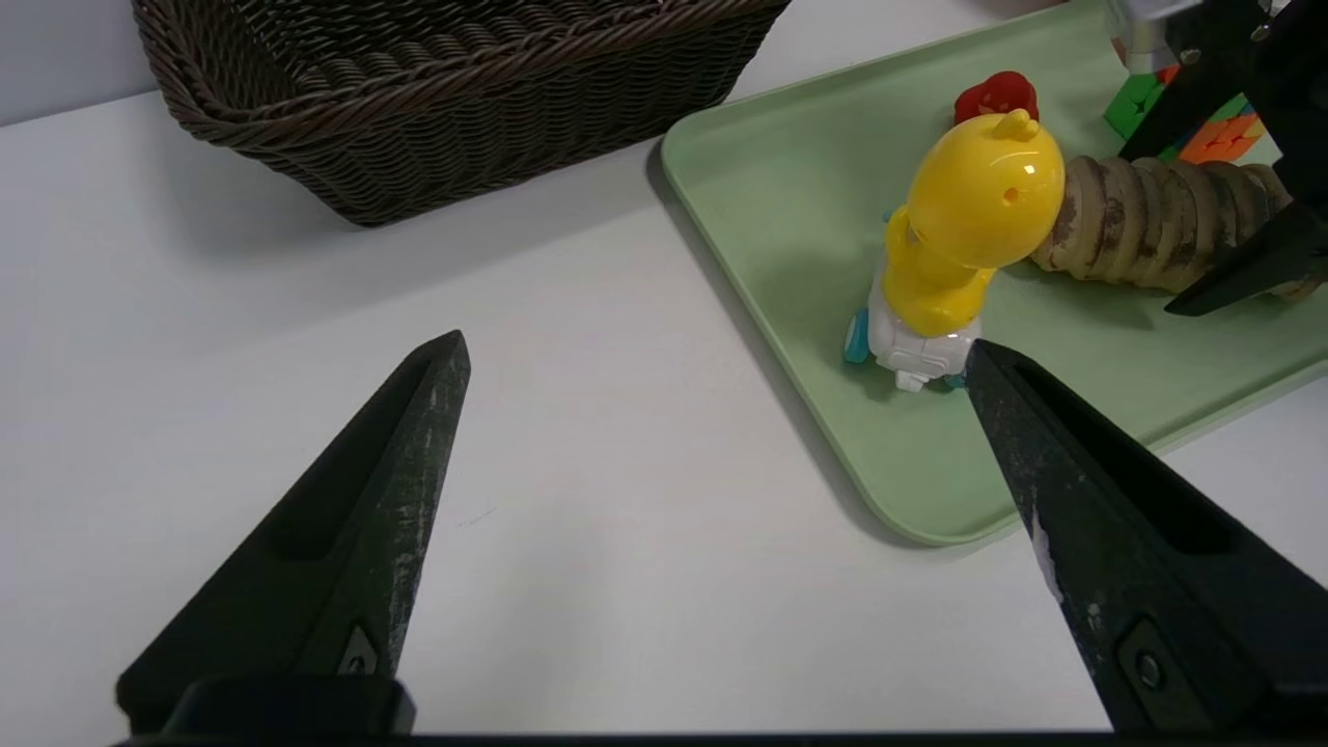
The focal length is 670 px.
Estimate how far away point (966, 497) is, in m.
0.282
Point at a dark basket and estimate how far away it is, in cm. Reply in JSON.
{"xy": [412, 102], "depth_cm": 26.4}
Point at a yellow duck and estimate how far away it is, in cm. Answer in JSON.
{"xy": [970, 224], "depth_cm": 22.9}
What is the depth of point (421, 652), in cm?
25.2
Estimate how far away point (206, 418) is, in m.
0.299
